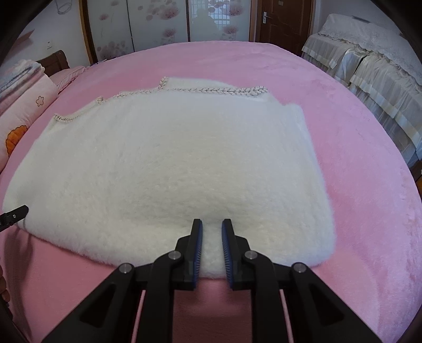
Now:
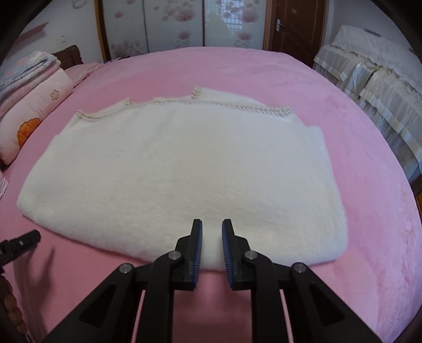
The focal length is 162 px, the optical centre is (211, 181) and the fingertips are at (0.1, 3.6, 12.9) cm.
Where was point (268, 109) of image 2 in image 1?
[237, 90]
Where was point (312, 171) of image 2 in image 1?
[286, 152]
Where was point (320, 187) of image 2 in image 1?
[296, 170]
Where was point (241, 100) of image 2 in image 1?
[210, 84]
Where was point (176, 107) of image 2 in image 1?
[136, 98]
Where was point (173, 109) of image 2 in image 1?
[134, 101]
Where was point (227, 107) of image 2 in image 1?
[190, 92]
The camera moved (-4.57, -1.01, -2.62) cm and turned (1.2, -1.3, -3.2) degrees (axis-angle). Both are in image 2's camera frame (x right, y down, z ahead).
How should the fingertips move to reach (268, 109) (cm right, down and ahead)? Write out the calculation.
In image 1: (237, 90)
Lens distortion: too large to triangulate
Estimated depth: about 27.4 cm
Right of the camera: about 10.8 cm
Down from the camera: about -13.7 cm
From the fingertips = (right, down, depth) - fingertips = (10.8, -13.7, 27.4) - (0.1, 3.6, 12.9) = (10.7, -17.3, 14.5) cm
Is that point where the fingertips would close? no
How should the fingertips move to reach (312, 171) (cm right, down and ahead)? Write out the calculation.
In image 1: (286, 152)
Lens distortion: too large to triangulate
Estimated depth: about 18.0 cm
Right of the camera: about 13.1 cm
Down from the camera: about -1.2 cm
From the fingertips = (right, down, depth) - fingertips = (13.1, -1.2, 18.0) - (0.1, 3.6, 12.9) = (13.0, -4.8, 5.1) cm
Is that point where the fingertips would close? no
